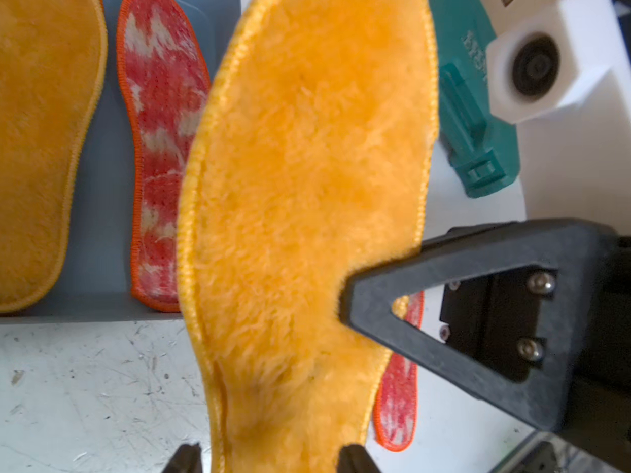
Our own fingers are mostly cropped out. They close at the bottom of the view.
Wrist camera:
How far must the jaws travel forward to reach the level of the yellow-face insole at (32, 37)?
19.4 cm
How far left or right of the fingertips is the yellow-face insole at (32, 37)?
15.3 cm left
